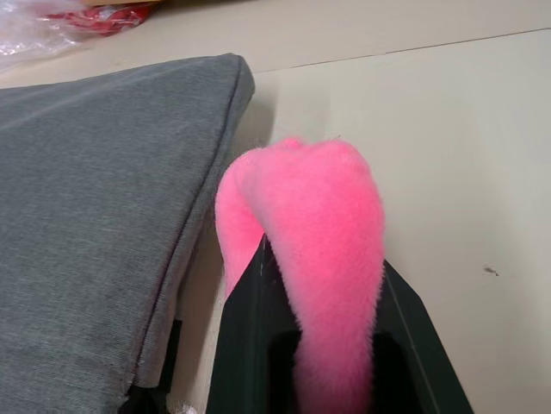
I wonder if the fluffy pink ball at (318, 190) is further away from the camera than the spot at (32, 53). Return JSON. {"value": false}
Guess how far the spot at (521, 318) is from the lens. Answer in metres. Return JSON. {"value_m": 0.130}
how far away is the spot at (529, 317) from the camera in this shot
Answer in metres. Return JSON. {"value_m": 0.129}
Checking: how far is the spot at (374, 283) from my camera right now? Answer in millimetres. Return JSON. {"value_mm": 62}
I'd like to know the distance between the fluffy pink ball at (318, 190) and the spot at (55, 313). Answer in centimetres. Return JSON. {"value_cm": 11.6}
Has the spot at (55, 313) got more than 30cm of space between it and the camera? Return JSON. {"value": false}
